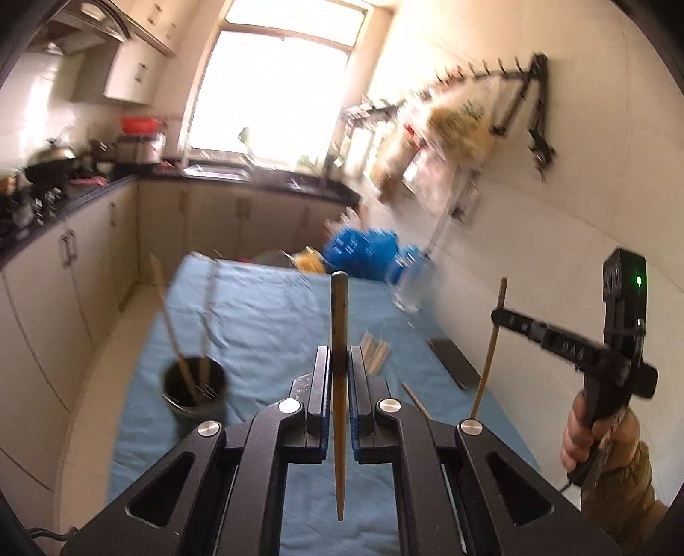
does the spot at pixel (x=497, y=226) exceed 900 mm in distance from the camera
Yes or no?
no
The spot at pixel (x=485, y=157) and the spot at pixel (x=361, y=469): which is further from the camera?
the spot at pixel (x=485, y=157)
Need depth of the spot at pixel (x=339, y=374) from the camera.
~109 mm
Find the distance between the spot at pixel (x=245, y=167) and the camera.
~1739 mm
